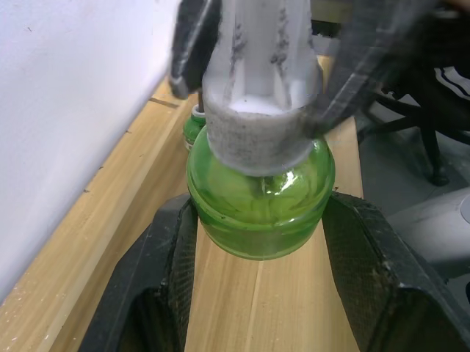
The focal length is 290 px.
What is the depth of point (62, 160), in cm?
27.5
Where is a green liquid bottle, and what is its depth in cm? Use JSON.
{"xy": [258, 201], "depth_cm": 7.3}
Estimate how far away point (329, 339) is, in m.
0.211
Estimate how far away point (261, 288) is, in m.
0.234
